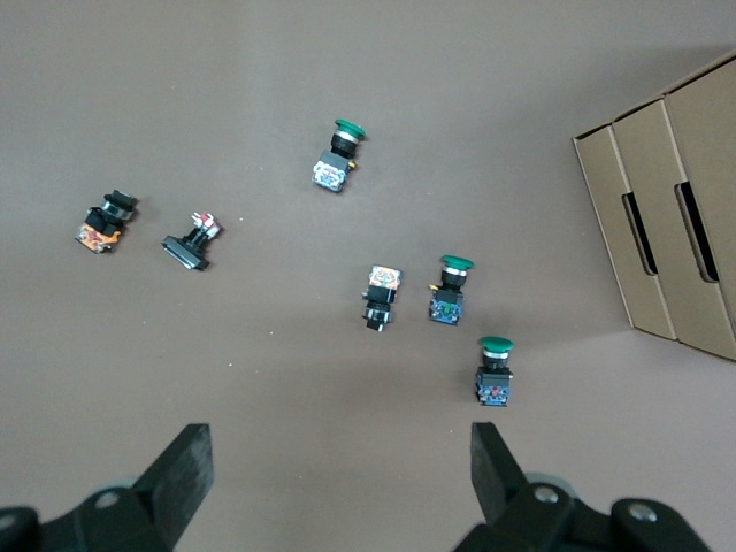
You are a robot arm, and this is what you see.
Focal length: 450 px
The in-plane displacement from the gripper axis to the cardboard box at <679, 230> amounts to 0.29 m right and 0.07 m up.
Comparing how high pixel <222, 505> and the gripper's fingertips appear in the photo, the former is lower.
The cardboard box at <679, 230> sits 0.38 m from the gripper's fingertips.
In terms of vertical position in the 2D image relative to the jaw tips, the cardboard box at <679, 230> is further up.
